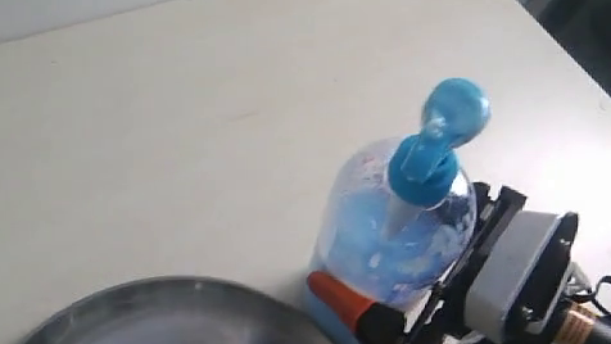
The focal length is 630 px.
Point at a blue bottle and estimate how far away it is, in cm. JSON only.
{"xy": [401, 211], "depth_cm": 34.0}
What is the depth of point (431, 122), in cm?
27.7
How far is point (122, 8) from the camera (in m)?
0.571
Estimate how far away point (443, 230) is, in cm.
35.1
